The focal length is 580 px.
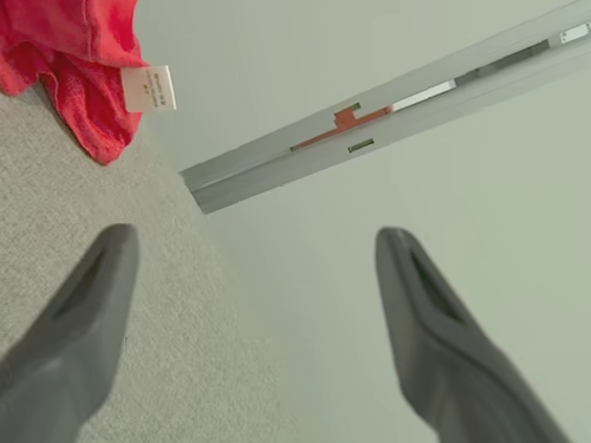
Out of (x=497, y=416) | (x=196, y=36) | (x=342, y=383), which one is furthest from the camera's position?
(x=342, y=383)

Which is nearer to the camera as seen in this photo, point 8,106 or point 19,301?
point 19,301

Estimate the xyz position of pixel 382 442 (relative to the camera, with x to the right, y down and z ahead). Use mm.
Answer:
(148, 381, 1013)

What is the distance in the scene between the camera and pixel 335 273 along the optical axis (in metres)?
0.851

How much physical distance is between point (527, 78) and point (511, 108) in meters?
0.039

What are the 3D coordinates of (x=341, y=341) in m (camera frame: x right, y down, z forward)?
(0.069, 0.187, 0.910)

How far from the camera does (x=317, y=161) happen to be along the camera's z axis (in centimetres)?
77.1

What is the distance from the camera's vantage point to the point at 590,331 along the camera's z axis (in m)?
0.882

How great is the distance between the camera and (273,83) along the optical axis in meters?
0.720

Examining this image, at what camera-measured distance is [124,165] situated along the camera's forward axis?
34.6cm

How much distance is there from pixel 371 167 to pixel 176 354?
501 millimetres

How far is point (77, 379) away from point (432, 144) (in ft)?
2.354

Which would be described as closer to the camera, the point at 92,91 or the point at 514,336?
the point at 92,91

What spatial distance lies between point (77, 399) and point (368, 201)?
0.730m

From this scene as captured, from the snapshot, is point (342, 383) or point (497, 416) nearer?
point (497, 416)

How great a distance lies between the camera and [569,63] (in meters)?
0.703

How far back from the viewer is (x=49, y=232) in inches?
10.08

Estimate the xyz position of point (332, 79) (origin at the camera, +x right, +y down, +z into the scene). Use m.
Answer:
(0.045, -0.175, 0.716)

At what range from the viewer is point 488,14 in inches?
26.67

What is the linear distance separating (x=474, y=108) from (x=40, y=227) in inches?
23.79

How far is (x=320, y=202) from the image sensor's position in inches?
31.38

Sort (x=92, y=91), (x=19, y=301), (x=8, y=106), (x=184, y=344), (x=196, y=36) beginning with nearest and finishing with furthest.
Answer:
1. (x=19, y=301)
2. (x=8, y=106)
3. (x=92, y=91)
4. (x=184, y=344)
5. (x=196, y=36)

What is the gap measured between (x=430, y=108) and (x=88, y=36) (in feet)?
1.811
